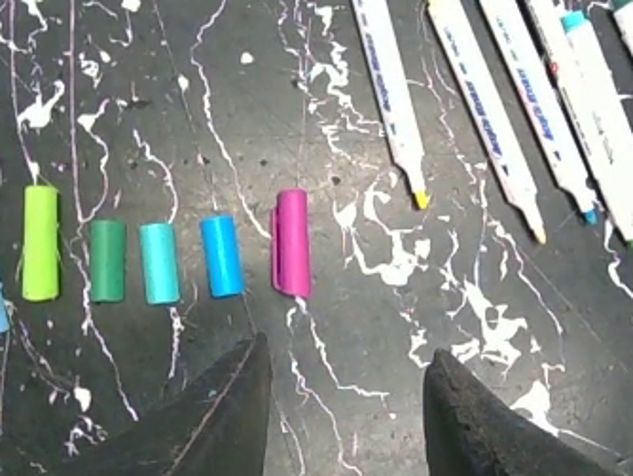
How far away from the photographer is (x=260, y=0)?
0.987 feet

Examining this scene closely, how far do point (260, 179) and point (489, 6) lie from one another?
117mm

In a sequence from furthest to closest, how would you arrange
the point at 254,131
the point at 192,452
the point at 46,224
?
1. the point at 254,131
2. the point at 46,224
3. the point at 192,452

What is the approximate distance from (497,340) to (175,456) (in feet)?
0.782

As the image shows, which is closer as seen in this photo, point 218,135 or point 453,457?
point 453,457

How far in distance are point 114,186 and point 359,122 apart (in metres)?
0.100

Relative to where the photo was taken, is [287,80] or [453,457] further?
[287,80]

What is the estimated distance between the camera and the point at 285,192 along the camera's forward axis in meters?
0.292

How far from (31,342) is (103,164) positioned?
0.073m

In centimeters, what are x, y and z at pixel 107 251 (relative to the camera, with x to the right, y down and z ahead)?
(-7.7, 0.5, 28.0)

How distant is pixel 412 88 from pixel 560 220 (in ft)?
0.276

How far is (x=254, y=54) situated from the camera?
0.983 ft

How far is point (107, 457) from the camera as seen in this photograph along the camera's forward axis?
88mm

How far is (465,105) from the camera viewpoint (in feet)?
1.014

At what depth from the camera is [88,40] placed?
292 millimetres

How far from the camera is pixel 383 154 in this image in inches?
11.98

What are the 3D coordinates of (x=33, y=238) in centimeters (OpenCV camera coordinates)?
(-10.3, 0.0, 27.5)

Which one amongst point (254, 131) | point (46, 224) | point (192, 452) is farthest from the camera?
point (254, 131)

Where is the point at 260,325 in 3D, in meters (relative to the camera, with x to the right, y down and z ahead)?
(-0.022, 0.035, 0.296)

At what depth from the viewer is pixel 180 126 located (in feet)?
0.969

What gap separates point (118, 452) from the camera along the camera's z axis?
9.0 centimetres

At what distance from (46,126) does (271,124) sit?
0.282 ft
